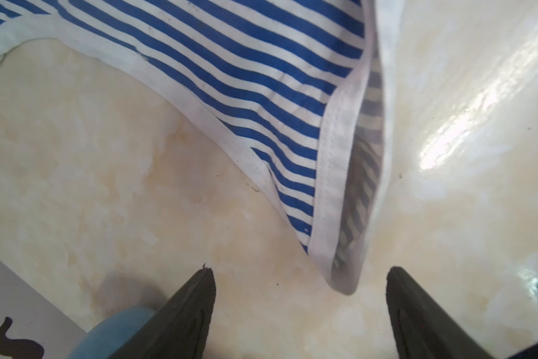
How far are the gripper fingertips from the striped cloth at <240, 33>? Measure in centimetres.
About 11 centimetres.

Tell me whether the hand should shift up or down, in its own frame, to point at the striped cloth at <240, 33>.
Up.

